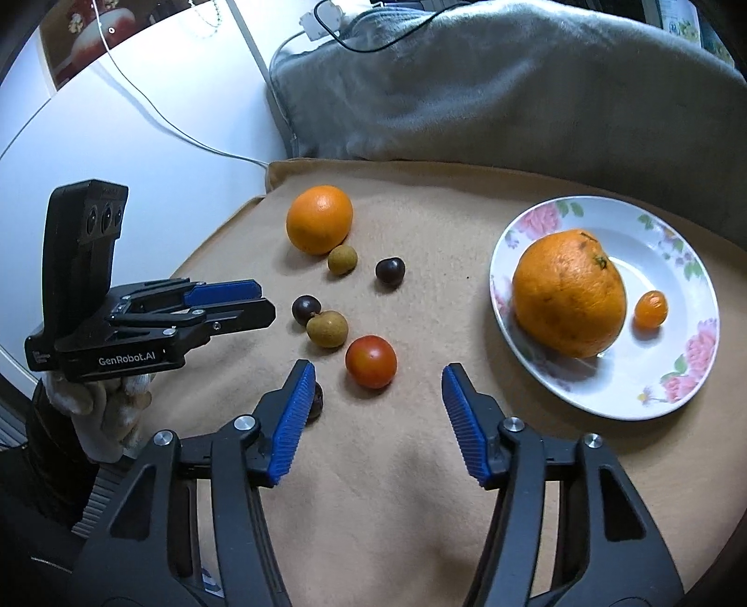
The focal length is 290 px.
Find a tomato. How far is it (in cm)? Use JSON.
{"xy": [369, 357], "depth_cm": 16.5}
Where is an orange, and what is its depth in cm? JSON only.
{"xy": [569, 292], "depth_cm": 10.6}
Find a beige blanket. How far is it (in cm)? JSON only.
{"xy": [377, 517], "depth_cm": 12.1}
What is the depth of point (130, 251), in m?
0.293
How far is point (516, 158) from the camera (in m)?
0.228
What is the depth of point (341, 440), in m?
0.158
